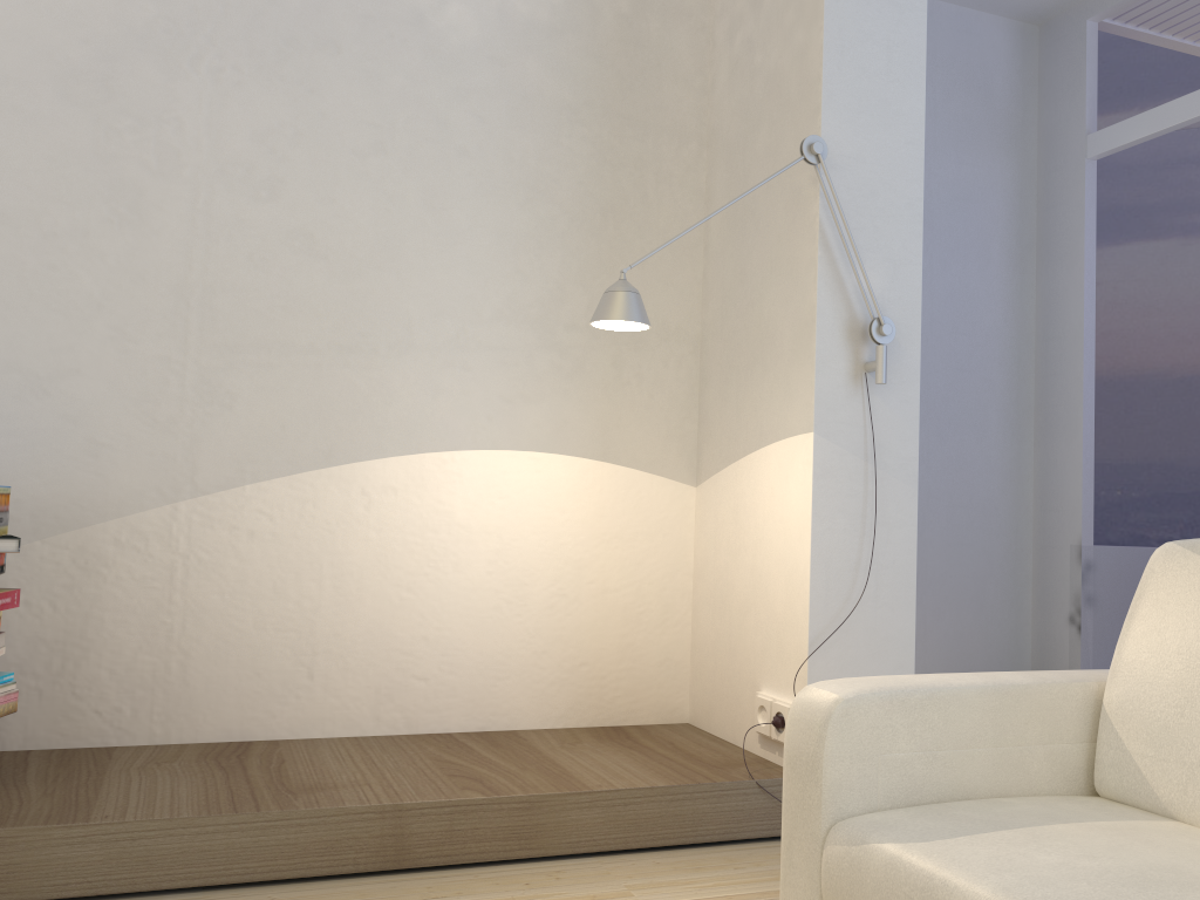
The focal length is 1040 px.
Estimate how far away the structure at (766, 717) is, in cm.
290.6
